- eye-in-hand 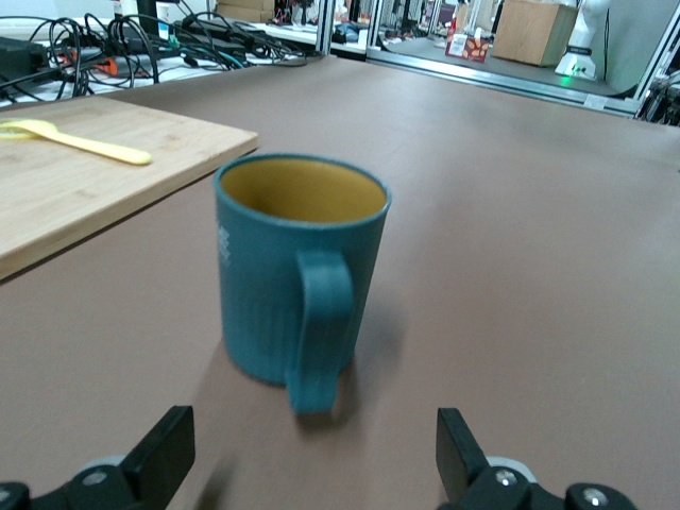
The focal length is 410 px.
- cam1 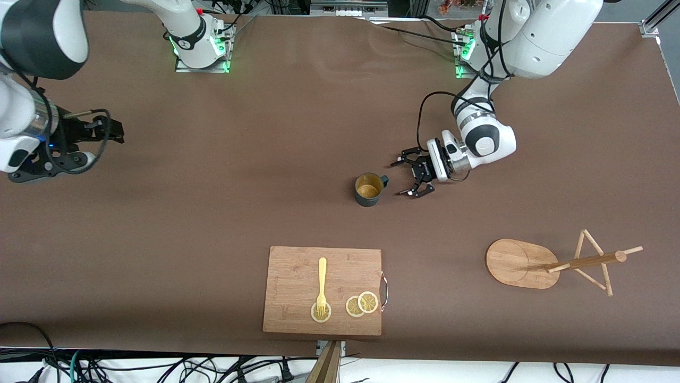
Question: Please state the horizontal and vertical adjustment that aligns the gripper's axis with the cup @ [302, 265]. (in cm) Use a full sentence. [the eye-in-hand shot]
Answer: You point straight at the cup @ [302, 265] after moving 0.4 cm to the left and 6.1 cm up.

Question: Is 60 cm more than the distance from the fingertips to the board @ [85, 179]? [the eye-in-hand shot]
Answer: yes

